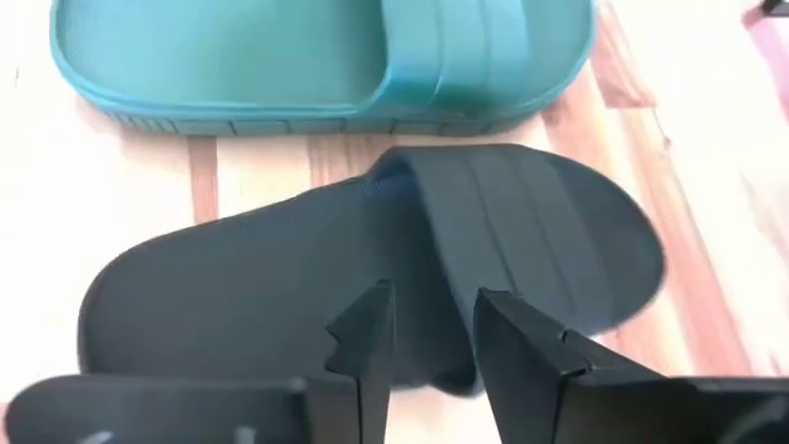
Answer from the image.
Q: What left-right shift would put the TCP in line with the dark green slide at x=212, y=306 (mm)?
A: 82 millimeters to the left
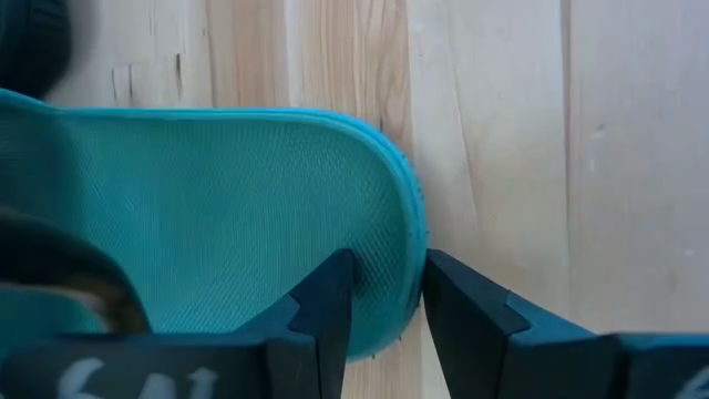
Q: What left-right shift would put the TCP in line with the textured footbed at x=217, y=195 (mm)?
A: 61 millimeters to the left
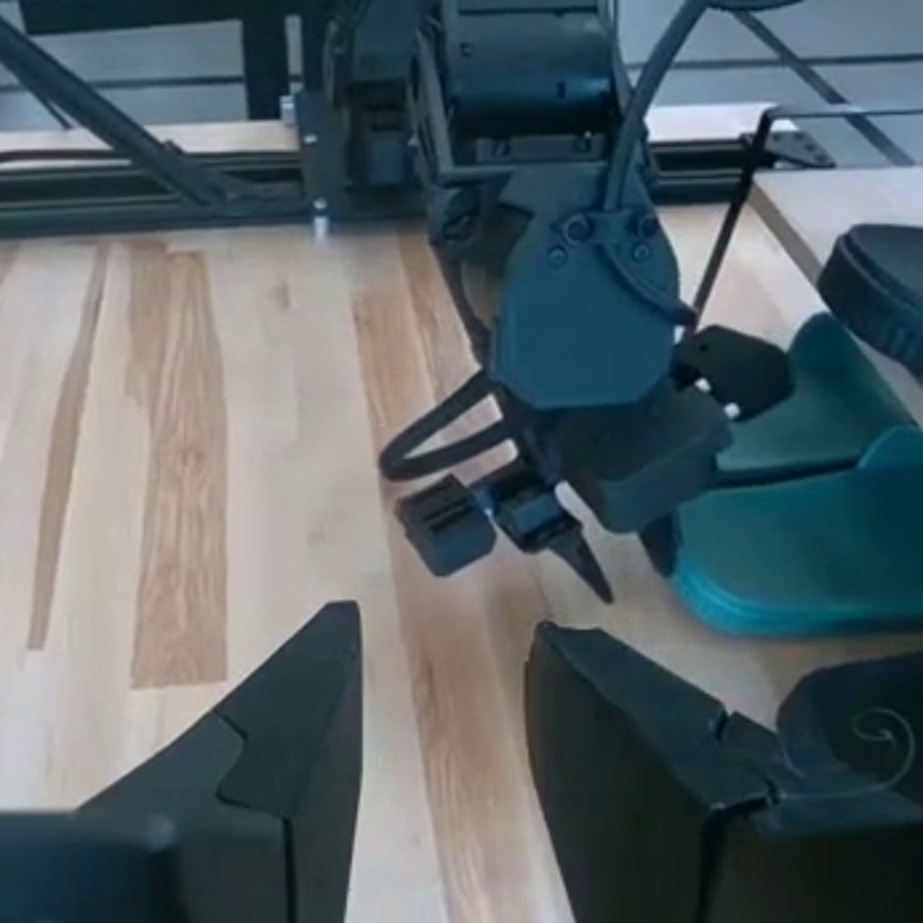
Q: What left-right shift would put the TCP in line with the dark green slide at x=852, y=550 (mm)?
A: 238 millimeters to the right
